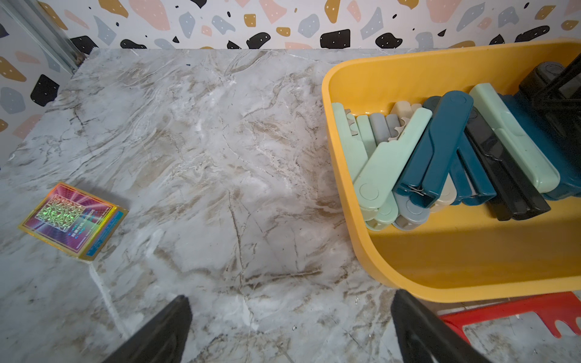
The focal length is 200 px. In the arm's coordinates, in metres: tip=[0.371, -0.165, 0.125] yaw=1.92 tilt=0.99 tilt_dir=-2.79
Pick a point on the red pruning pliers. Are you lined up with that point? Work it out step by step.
Red pruning pliers: at (518, 311)
Spot straight below the gripper: (288, 308)
Error right in the picture ≈ 0.197 m
Error up in the picture ≈ -0.004 m
Picture right, in the arm's axes = (cos(yaw), sin(yaw)) = (cos(1.92), sin(1.92)) = (-0.342, 0.940)
Picture up, in the arm's axes = (-sin(yaw), cos(yaw)) = (-0.940, -0.342)
Move = error right · picture right + error up · picture up = 0.197 · (-0.342, 0.940) + (-0.004) · (-0.940, -0.342) = (-0.064, 0.187) m
New position = tip + move = (0.371, -0.165) + (-0.064, 0.187) = (0.307, 0.022) m
Distance to move = √((-0.064)² + 0.187²) = 0.198 m
Lined up (within 0.02 m)? 0.198 ≥ 0.02, so no
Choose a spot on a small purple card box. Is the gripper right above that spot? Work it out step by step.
Small purple card box: at (73, 219)
Spot straight below the gripper: (288, 308)
Error right in the picture ≈ -0.235 m
Error up in the picture ≈ 0.081 m
Picture right, in the arm's axes = (cos(yaw), sin(yaw)) = (cos(1.92), sin(1.92)) = (-0.342, 0.940)
Picture up, in the arm's axes = (-sin(yaw), cos(yaw)) = (-0.940, -0.342)
Move = error right · picture right + error up · picture up = -0.235 · (-0.342, 0.940) + 0.081 · (-0.940, -0.342) = (0.004, -0.249) m
New position = tip + move = (0.371, -0.165) + (0.004, -0.249) = (0.375, -0.414) m
Distance to move = √(0.004² + (-0.249)²) = 0.249 m
Lined up (within 0.02 m)? 0.249 ≥ 0.02, so no
